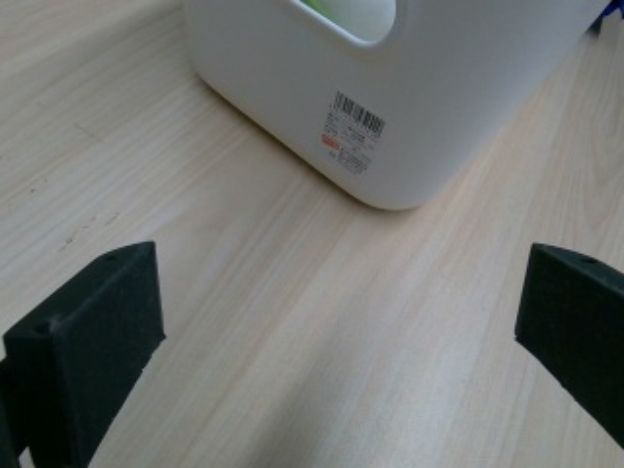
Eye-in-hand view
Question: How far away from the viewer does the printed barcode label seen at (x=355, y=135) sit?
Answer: The printed barcode label seen at (x=355, y=135) sits 0.19 m from the camera.

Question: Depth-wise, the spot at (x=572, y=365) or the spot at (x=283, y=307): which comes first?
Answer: In this photo, of the spot at (x=572, y=365) and the spot at (x=283, y=307), the one closer to the camera is the spot at (x=572, y=365).

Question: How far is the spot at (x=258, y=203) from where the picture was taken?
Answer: The spot at (x=258, y=203) has a depth from the camera of 0.22 m.

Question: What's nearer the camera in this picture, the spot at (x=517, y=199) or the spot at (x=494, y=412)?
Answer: Of the spot at (x=517, y=199) and the spot at (x=494, y=412), the lower depth value goes to the spot at (x=494, y=412).

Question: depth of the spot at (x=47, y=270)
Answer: The camera sees the spot at (x=47, y=270) at a depth of 0.18 m.

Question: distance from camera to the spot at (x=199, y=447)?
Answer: The camera is separated from the spot at (x=199, y=447) by 0.15 m.

